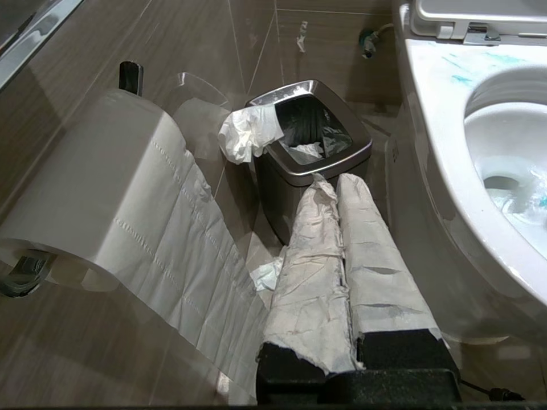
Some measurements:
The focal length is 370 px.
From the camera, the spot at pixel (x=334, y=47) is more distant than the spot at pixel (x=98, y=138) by 81.7 cm.
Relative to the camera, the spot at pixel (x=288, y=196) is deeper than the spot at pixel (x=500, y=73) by 13.5 cm.
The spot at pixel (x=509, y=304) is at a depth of 38.7 cm.
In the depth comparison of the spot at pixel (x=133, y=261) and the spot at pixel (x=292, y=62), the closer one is the spot at pixel (x=133, y=261).
